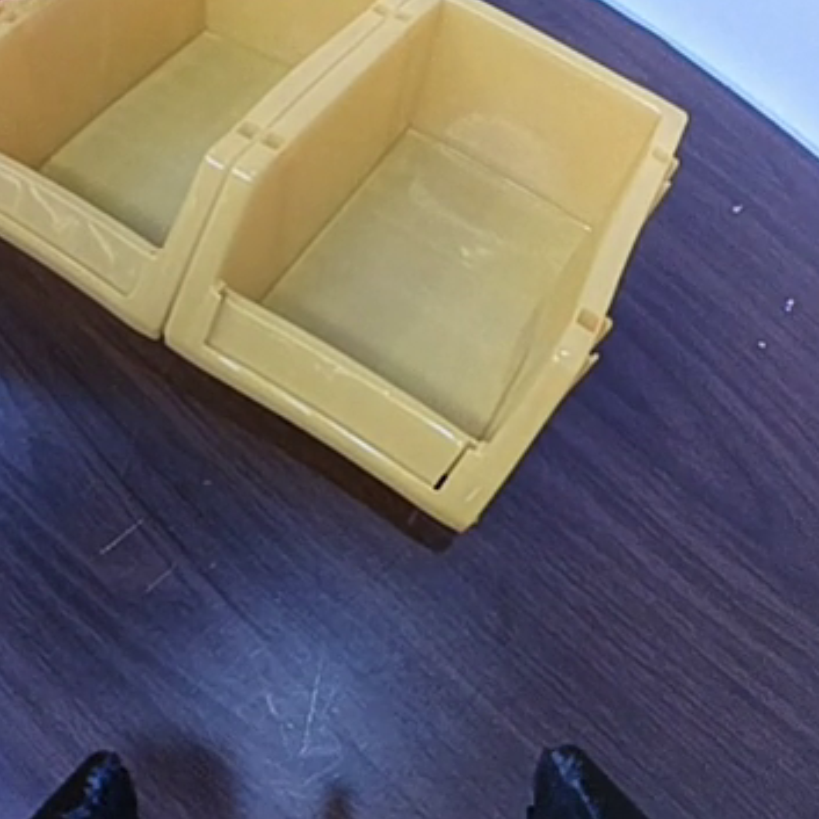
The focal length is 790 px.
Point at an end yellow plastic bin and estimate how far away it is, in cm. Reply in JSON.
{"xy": [416, 244], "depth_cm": 32.5}
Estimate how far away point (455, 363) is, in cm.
30.1
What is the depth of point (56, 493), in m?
0.262
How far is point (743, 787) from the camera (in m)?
0.232
